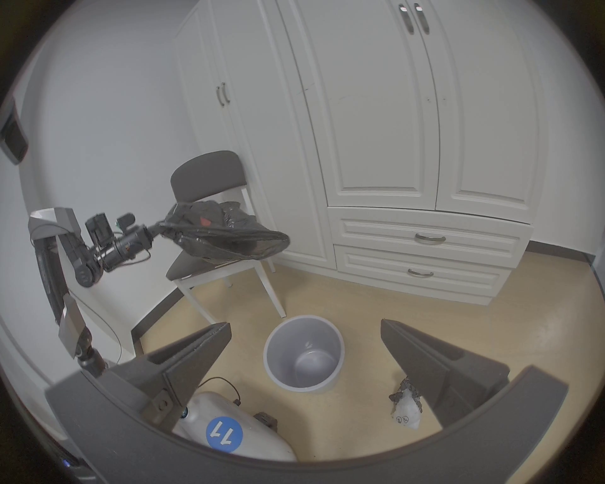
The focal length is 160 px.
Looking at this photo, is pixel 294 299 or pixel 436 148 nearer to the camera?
pixel 436 148

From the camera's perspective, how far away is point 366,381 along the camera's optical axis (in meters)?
0.45

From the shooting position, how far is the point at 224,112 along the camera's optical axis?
2.013ft

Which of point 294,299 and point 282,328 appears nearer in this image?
point 282,328

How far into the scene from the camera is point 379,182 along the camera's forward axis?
49.7cm

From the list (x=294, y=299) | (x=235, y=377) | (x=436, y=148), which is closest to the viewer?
(x=436, y=148)

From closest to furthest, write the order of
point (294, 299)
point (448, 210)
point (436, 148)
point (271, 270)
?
point (436, 148) < point (448, 210) < point (294, 299) < point (271, 270)

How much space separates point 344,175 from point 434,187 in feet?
1.00

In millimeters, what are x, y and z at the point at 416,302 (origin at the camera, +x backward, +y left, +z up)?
(-648, -536, -282)

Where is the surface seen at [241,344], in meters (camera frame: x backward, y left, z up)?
(-0.675, 0.287, -0.486)

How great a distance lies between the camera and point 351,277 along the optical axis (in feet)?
2.76

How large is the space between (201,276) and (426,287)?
940 millimetres

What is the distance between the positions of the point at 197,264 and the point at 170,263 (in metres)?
0.74

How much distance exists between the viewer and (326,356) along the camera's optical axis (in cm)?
55.2

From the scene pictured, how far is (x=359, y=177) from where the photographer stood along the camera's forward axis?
524mm

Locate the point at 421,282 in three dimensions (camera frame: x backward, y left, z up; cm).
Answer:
(-61.5, -52.8, -17.8)

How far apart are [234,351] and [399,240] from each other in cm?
86.6

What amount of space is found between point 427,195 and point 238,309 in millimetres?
1032

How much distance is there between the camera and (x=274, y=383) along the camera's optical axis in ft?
1.65

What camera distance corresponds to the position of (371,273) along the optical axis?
74.3 centimetres

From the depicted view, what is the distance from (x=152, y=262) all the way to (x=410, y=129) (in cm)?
149.2

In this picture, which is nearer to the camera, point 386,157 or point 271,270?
point 386,157

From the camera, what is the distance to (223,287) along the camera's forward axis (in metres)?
1.06
